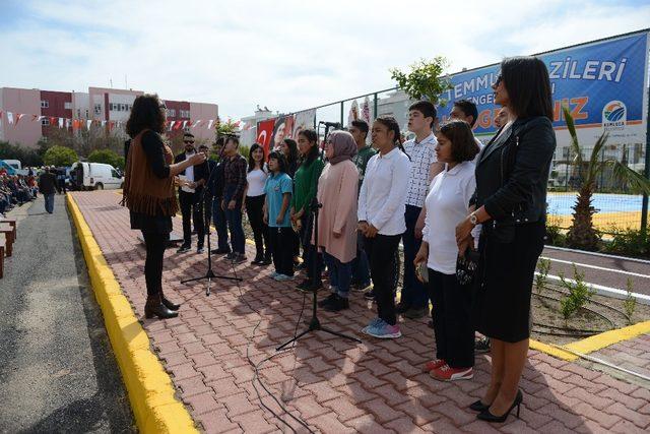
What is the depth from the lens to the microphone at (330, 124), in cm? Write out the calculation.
Edges: (318, 124), (342, 126)
True span parallel to the image plane ≈ 21.6 cm
Span in pixels = sqrt((342 - 318)^2 + (126 - 124)^2) = 24 px
Focal length ≈ 470 px
Distance from the camera = focal length * true span / span in pixels = 470 * 21.6 / 24 = 423.0 cm
